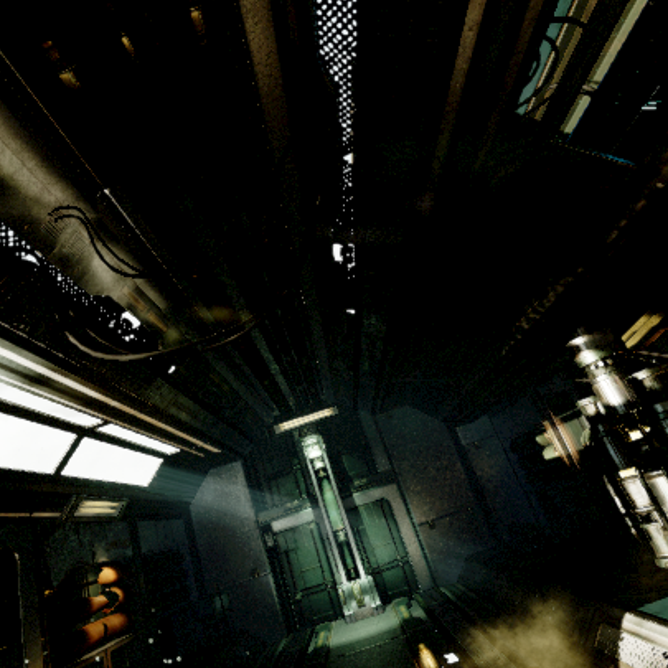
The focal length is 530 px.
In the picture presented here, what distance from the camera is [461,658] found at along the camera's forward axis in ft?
24.7

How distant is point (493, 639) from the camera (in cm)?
782

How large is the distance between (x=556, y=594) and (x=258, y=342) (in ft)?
17.6

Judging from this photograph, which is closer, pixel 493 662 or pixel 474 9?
pixel 474 9

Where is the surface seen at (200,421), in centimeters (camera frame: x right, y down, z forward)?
(-244, 152, 941)

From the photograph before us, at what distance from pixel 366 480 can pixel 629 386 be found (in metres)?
9.49

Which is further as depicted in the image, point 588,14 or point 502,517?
point 502,517

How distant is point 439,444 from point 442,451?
17cm

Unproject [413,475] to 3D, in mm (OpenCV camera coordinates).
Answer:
(1845, 3429, 13791)

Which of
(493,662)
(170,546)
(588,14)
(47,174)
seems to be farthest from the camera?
(170,546)

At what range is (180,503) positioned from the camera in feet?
42.0

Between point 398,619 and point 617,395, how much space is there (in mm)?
7905

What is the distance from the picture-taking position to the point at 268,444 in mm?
14103

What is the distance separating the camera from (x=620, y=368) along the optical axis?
508 centimetres

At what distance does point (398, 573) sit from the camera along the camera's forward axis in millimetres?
13182

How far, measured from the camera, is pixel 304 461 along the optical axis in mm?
13939

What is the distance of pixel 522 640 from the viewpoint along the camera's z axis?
7.52 m

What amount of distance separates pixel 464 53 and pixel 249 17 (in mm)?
1245

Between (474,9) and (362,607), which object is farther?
(362,607)

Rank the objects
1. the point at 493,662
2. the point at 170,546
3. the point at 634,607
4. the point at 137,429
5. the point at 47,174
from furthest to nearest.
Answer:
the point at 170,546 > the point at 137,429 > the point at 493,662 > the point at 634,607 > the point at 47,174

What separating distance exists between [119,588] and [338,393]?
612cm

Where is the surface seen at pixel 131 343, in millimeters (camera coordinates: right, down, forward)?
(-2364, 102, 5905)

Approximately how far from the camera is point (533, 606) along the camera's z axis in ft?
26.7
